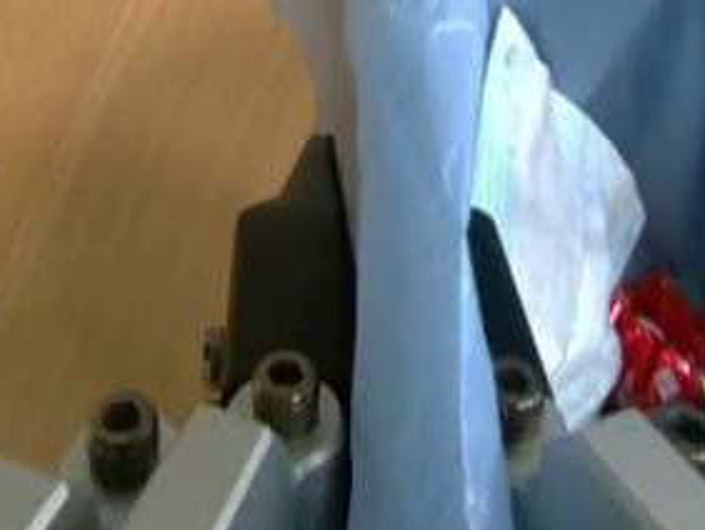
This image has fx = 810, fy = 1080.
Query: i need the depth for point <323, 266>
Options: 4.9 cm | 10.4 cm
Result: 10.4 cm
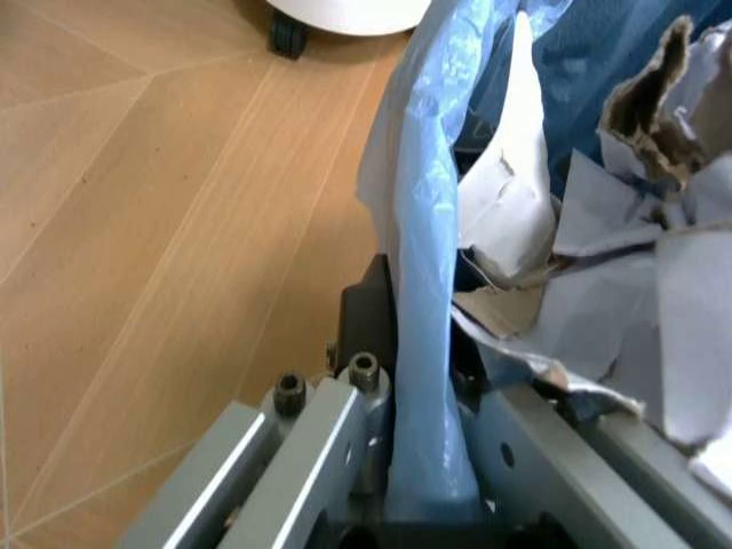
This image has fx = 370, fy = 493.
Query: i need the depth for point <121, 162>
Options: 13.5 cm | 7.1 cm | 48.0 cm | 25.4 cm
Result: 48.0 cm
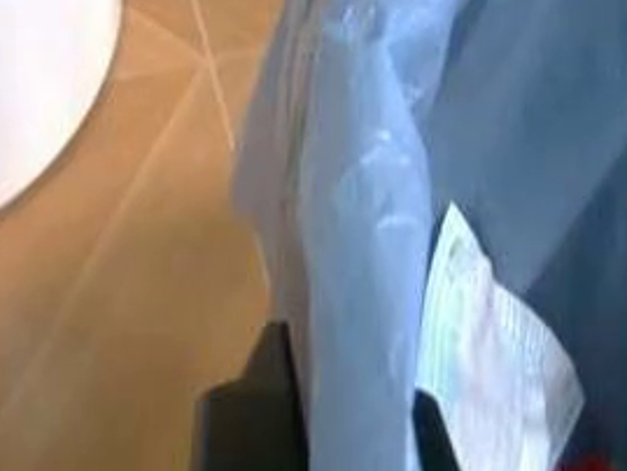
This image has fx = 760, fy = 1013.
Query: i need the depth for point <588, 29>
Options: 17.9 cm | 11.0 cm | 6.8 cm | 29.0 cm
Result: 17.9 cm
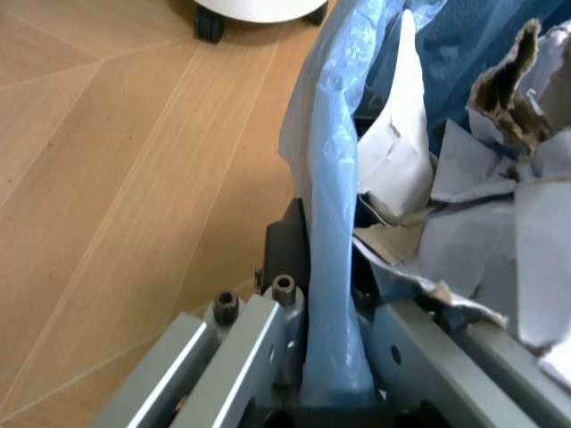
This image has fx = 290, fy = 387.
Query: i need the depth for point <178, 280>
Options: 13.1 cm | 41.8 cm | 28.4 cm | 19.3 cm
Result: 41.8 cm
